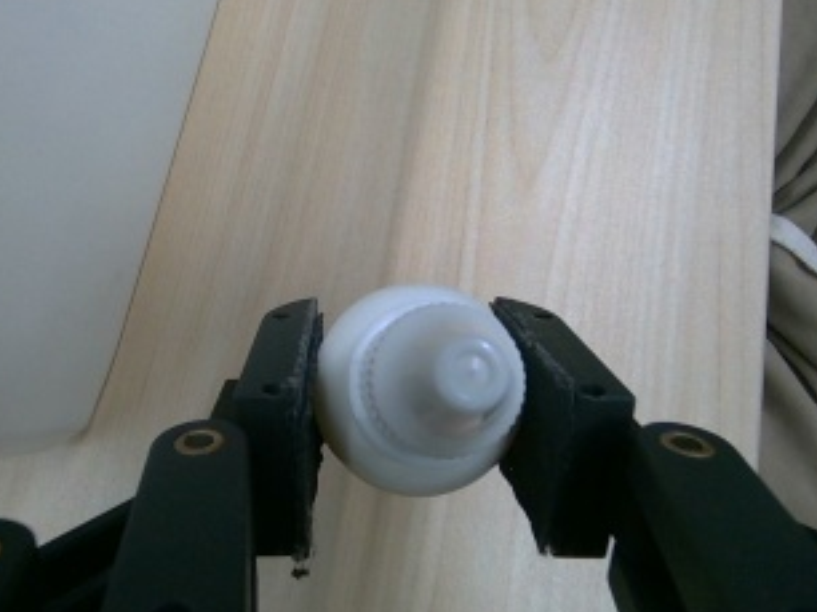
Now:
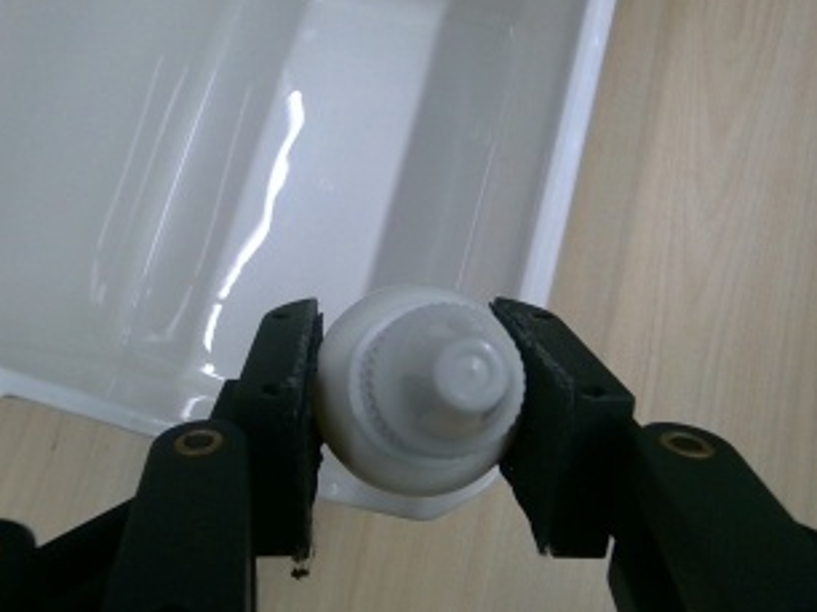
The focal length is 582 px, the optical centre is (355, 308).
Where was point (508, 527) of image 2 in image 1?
hidden
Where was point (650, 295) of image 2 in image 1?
[460, 175]
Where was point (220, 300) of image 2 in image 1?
out of view
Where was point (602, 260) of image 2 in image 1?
[383, 125]
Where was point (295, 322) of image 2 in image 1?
on the gripper
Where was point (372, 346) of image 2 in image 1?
moved
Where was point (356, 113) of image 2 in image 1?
out of view
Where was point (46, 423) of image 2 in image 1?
out of view
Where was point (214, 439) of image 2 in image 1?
on the gripper
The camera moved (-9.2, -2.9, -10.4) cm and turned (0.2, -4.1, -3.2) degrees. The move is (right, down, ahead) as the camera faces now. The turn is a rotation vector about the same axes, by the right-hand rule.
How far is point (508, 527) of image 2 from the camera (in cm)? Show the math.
Same point in image 1: hidden, so can't triangulate
Estimated depth ≈ 25.2 cm
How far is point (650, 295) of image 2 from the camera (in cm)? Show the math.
Same point in image 1: (460, 175)
Lens distortion: small
Corrected for the turn = (460, 175) rotated by (-0.2, 4.1, 3.2) degrees = (511, 182)
Shift in x = 511 - 650 = -139 px
Pixels from centre = 511 - 355 = 156 px
Depth = (focal length × move right - pixels from centre × move ahead) / shift = (582 × (-9.2) - 156 × (-10.4)) / (-139) = (-5354.4 - (-1622.4)) / (-139) = -3732 / (-139) = 26.8 cm
